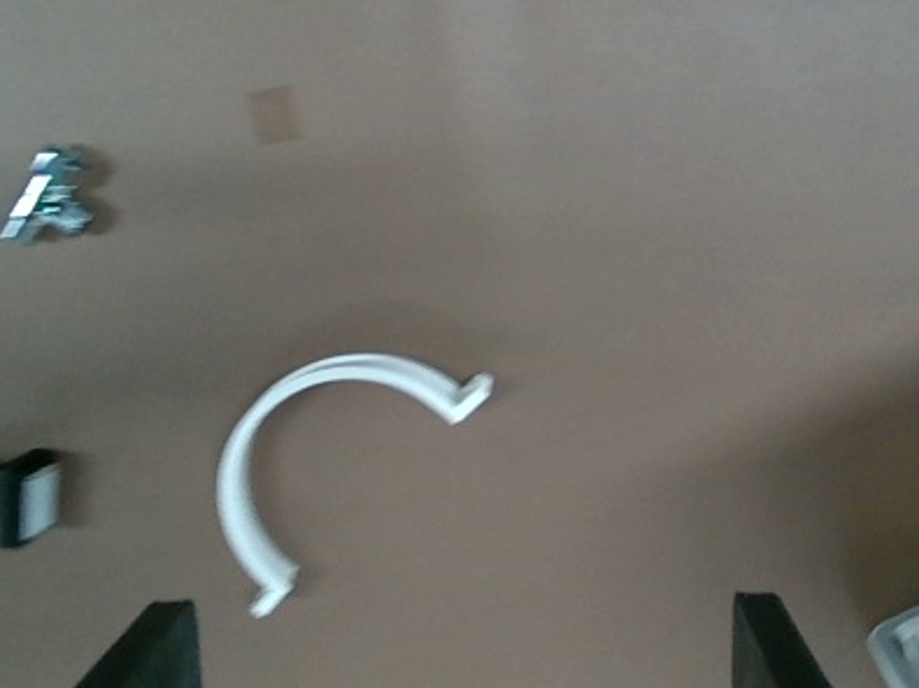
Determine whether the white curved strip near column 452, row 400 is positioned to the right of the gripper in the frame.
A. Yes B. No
B. No
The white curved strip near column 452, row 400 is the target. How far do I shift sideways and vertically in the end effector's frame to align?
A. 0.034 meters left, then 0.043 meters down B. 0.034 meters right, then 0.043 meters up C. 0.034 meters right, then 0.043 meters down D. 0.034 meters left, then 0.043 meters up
A. 0.034 meters left, then 0.043 meters down
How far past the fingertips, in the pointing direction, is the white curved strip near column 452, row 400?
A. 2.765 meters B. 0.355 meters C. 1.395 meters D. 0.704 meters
B. 0.355 meters
